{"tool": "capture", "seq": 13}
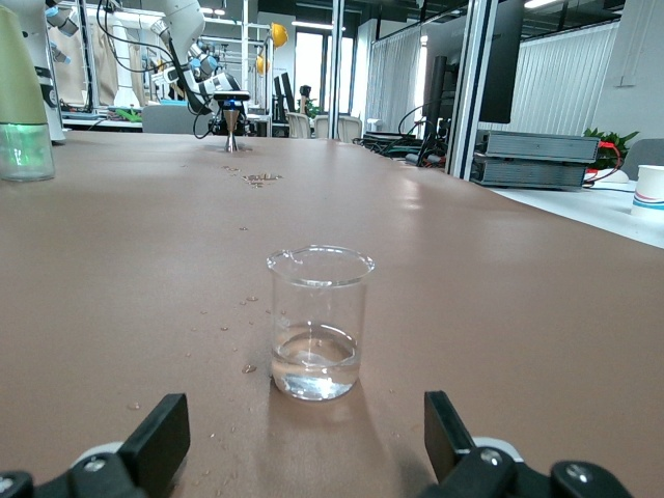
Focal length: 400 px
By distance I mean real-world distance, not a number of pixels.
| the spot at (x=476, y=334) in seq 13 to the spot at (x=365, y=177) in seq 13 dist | 0.629m. |
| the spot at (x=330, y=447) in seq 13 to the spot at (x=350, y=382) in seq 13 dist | 0.040m. |
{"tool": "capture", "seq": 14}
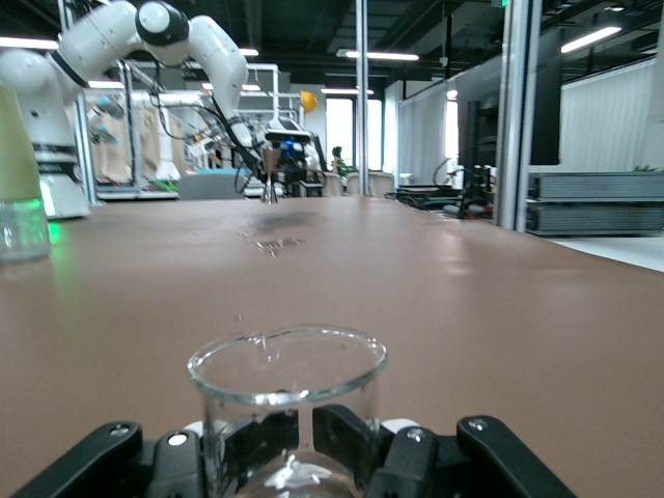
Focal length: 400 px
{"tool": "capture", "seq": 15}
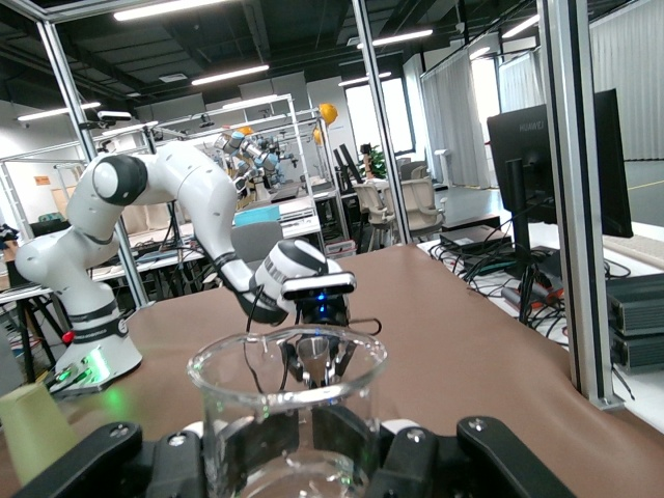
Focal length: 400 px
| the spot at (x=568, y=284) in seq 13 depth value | 0.346m. |
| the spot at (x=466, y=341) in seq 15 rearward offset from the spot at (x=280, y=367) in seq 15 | 0.699m. |
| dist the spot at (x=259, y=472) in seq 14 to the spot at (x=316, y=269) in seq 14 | 0.405m. |
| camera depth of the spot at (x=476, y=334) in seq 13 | 0.257m. |
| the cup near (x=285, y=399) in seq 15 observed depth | 0.097m. |
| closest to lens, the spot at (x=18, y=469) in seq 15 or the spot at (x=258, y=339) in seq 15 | The spot at (x=258, y=339) in seq 15. |
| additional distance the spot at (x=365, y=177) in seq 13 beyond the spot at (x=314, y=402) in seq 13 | 0.661m. |
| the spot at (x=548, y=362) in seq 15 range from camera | 0.707m. |
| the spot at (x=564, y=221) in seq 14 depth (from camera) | 0.762m. |
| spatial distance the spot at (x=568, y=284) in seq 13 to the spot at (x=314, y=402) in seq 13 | 0.267m. |
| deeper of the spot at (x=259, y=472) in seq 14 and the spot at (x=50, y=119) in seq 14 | The spot at (x=50, y=119) in seq 14. |
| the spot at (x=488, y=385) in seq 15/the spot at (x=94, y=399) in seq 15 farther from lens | The spot at (x=94, y=399) in seq 15. |
